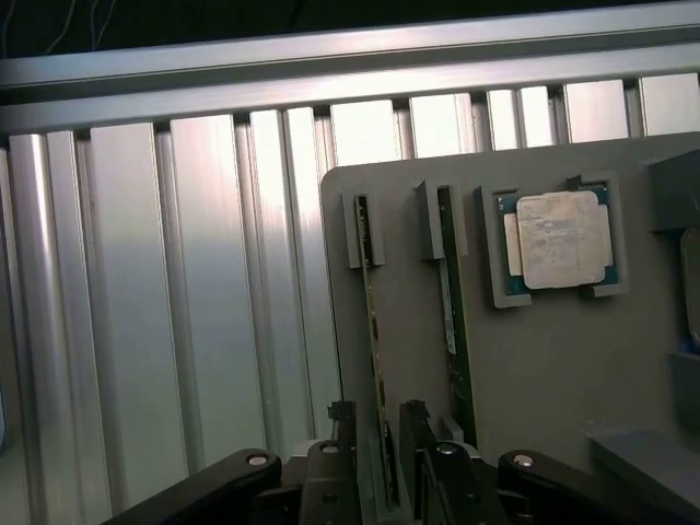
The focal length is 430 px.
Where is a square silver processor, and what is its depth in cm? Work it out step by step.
Location: (564, 252)
Edge pixels: (560, 193), (569, 286)
Apparent size = √((569 - 560)² + (286 - 193)²) = 93 px
Actual size ≈ 4.3 cm
Distance = focal length × actual size / apparent size = 430 × 4.3 / 93 = 19.9 cm
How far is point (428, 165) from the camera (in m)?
0.208
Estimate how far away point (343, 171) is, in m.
0.209
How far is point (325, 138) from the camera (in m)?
0.218
